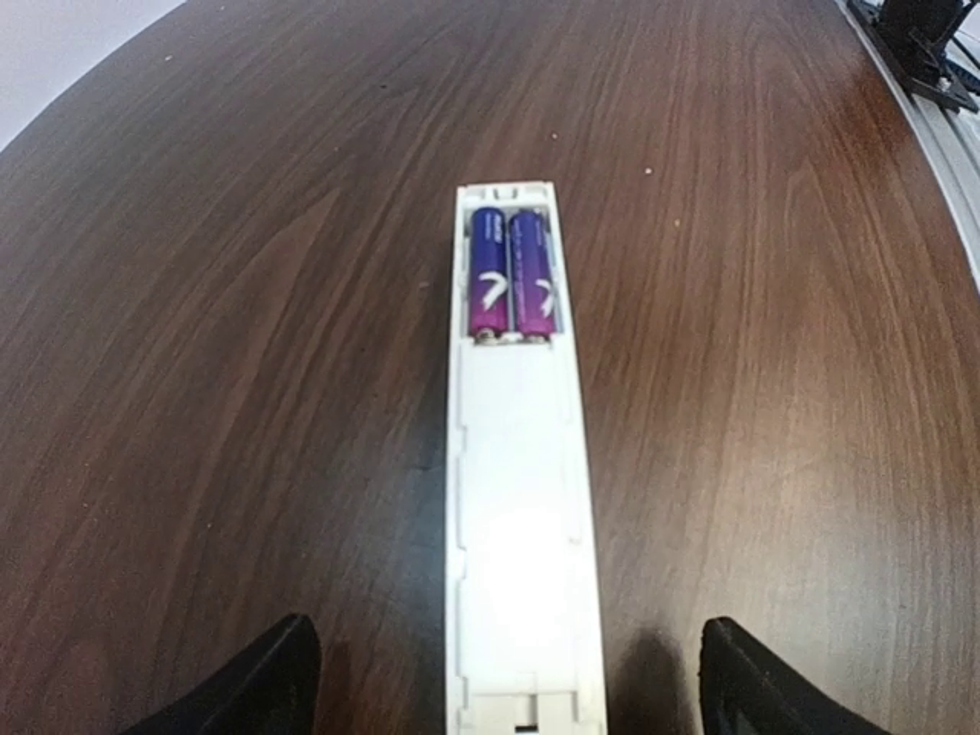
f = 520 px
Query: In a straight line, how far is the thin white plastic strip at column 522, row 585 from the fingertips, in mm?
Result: About 15 millimetres
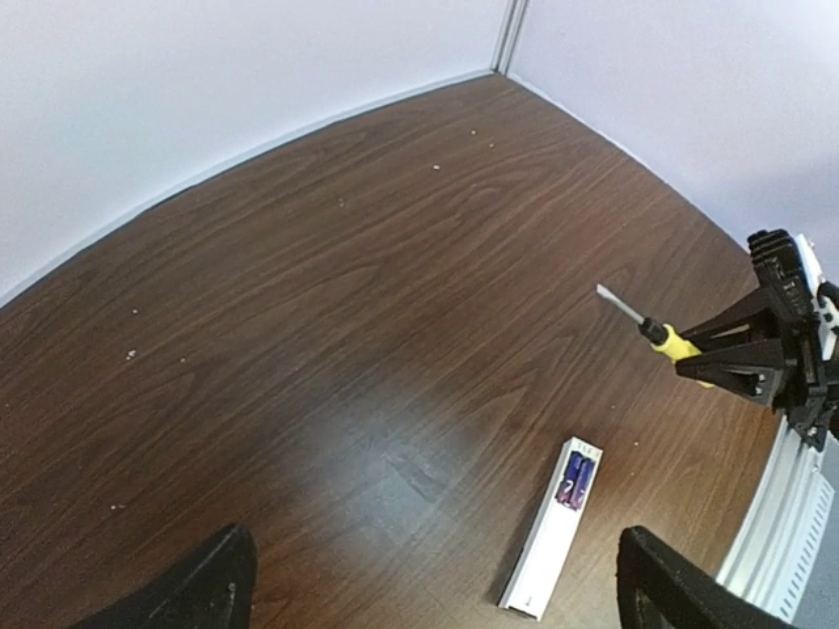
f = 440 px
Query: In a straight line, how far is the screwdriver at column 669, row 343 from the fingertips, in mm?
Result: About 234 millimetres
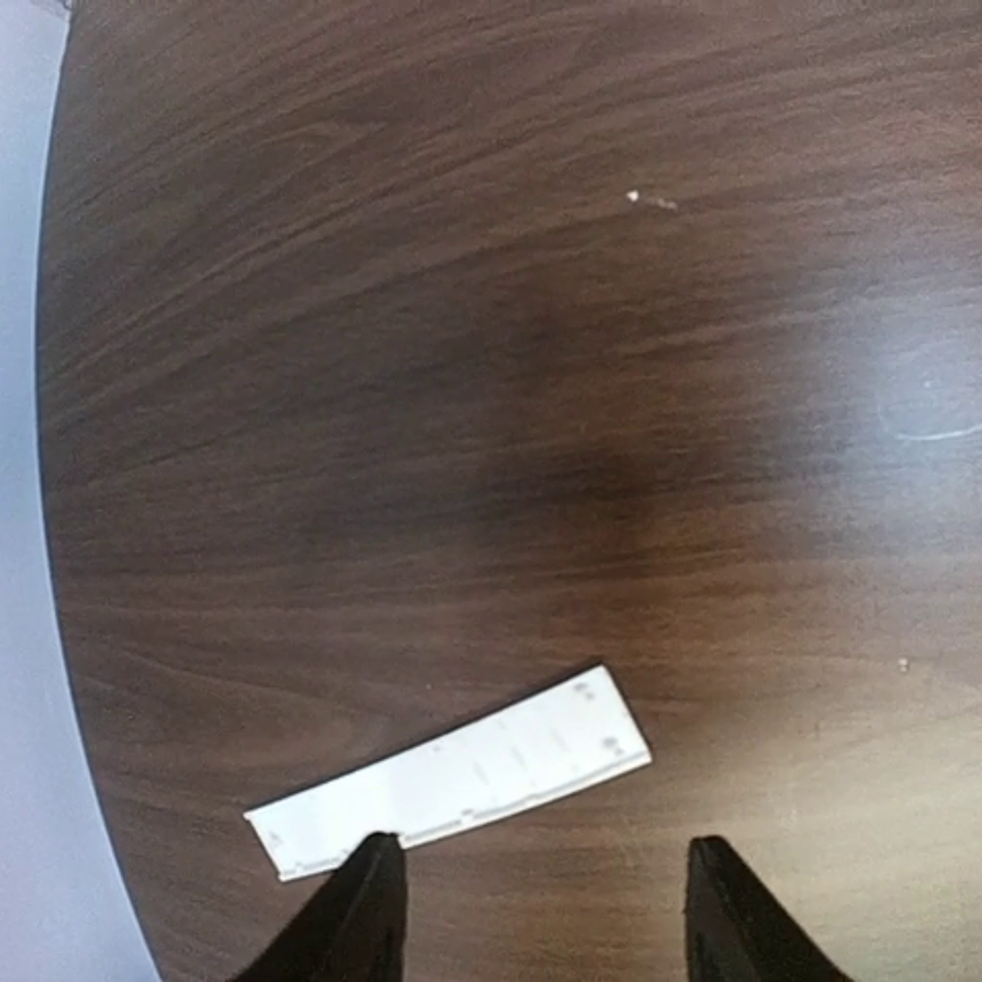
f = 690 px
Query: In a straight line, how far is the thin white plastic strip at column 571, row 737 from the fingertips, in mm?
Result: About 88 millimetres
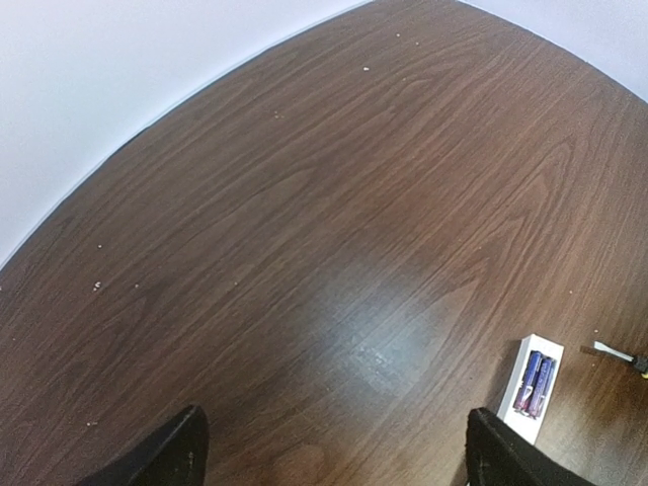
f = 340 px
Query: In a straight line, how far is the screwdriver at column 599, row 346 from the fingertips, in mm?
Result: About 250 millimetres
